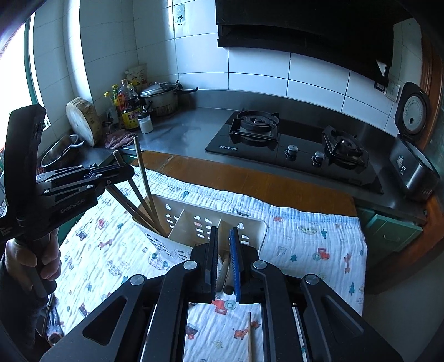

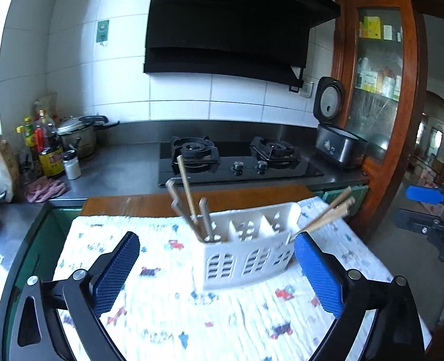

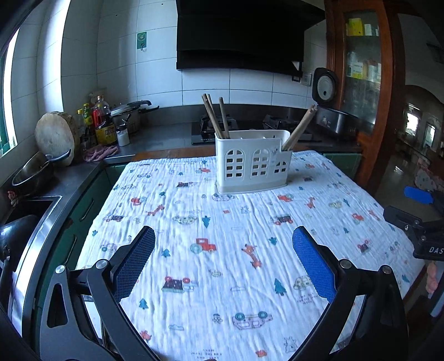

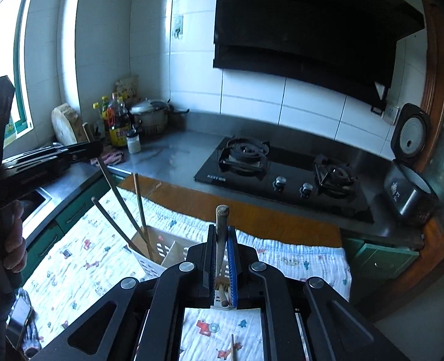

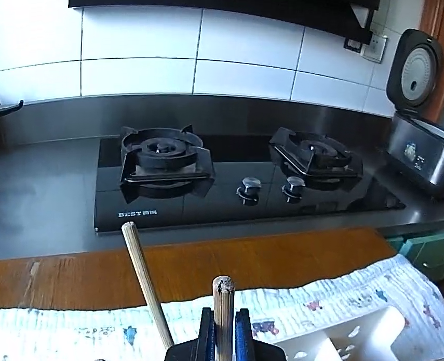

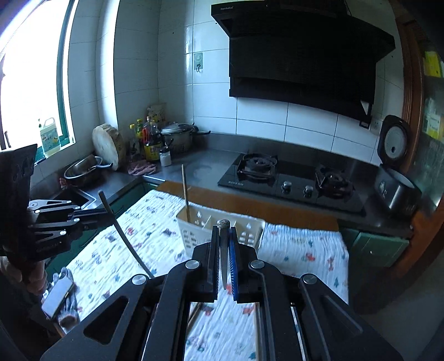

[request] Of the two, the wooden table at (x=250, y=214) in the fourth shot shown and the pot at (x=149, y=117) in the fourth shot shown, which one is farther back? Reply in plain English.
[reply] The pot is the more distant one.
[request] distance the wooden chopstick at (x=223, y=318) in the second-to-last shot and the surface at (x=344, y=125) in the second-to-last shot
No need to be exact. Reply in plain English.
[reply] Close to 1148 millimetres.
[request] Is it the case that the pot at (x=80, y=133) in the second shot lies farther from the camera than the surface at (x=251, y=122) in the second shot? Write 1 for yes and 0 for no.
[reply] 0
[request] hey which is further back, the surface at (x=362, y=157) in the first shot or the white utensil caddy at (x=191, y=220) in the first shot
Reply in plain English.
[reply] The surface at (x=362, y=157) in the first shot lies farther out.
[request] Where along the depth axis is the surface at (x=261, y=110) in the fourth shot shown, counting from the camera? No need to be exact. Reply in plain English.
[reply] It's about 947 millimetres away.
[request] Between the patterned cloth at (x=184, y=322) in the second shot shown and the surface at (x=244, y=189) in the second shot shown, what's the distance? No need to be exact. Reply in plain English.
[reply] Around 473 millimetres, point to point.
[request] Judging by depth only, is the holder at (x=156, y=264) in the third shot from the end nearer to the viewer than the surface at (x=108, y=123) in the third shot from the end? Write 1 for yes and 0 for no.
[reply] 1
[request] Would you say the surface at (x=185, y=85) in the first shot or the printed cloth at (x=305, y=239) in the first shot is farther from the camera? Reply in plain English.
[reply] The surface at (x=185, y=85) in the first shot.
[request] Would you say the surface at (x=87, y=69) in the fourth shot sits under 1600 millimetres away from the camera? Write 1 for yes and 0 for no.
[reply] 1
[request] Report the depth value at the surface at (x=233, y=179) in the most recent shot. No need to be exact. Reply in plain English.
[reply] 839 millimetres, roughly.
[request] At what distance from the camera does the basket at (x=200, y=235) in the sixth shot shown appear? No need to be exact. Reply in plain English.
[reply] Maybe 361 millimetres.
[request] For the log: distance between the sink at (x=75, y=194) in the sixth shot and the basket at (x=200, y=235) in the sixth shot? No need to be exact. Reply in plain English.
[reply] My estimate is 863 millimetres.
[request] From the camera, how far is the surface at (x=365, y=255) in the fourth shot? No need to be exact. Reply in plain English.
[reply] That's 531 millimetres.
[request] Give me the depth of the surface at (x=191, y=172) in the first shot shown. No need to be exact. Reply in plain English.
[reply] It's 531 millimetres away.
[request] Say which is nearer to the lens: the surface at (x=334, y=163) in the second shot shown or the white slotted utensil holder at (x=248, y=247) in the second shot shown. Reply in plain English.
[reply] The white slotted utensil holder at (x=248, y=247) in the second shot shown is nearer the lens.
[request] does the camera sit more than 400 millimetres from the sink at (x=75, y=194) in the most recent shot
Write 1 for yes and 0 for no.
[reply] 1
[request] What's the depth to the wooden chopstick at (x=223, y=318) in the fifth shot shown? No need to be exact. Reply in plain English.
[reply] The depth is 112 millimetres.
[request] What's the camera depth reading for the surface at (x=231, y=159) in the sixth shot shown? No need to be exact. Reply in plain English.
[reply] The surface at (x=231, y=159) in the sixth shot shown sits about 1056 millimetres away.
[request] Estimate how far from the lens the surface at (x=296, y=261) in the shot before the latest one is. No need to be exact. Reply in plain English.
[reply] Looks like 499 millimetres.
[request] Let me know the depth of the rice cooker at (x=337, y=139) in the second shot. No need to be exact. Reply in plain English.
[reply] It's about 901 millimetres away.
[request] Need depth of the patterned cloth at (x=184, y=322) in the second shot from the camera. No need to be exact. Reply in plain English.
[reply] Looks like 259 millimetres.
